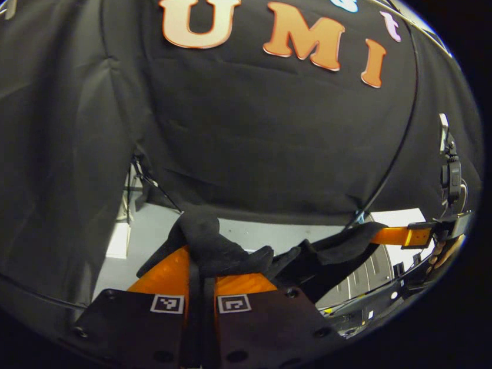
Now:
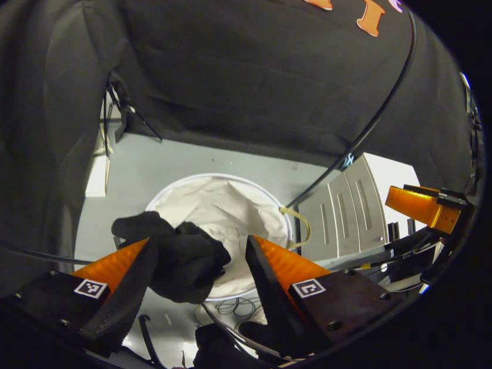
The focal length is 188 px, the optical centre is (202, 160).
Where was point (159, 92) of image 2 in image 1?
[181, 167]
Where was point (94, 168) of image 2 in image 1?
[115, 232]
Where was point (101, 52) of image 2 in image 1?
[128, 122]
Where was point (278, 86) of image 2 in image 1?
[292, 159]
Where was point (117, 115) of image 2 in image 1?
[139, 185]
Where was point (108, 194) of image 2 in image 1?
[128, 257]
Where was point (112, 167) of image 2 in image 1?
[132, 234]
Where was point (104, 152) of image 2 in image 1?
[125, 219]
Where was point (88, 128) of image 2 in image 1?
[113, 193]
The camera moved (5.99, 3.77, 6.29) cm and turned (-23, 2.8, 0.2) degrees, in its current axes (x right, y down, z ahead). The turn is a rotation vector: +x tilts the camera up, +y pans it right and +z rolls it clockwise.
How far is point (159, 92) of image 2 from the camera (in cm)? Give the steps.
Same point in image 1: (181, 167)
Lens distortion: too large to triangulate
Depth ≈ 95.7 cm
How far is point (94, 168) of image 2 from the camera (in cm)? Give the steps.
Same point in image 1: (115, 232)
Lens distortion: too large to triangulate
Depth ≈ 104.8 cm
